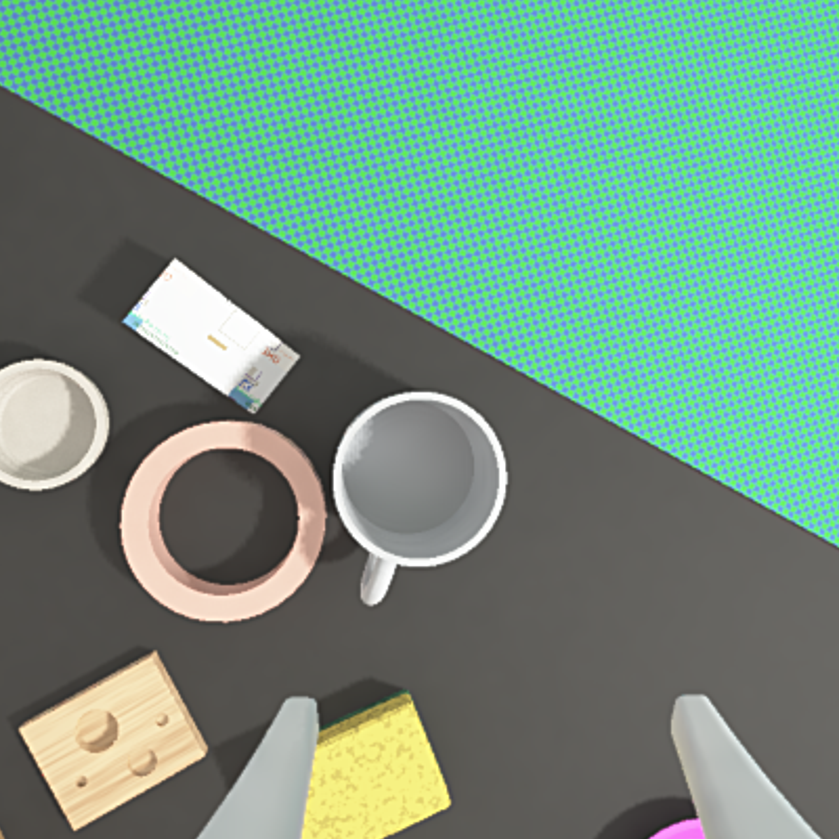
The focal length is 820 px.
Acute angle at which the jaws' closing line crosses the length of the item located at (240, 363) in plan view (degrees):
38
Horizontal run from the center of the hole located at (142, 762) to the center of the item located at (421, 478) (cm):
20
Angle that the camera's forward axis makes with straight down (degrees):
5
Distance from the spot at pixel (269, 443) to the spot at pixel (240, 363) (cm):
5
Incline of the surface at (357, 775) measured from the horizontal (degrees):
0
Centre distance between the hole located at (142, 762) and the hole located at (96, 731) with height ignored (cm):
3
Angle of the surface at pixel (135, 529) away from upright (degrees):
90
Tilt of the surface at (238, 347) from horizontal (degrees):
24
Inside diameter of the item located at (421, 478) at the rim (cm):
8
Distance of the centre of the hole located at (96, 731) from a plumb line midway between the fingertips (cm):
19
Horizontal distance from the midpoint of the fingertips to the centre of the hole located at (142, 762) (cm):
19
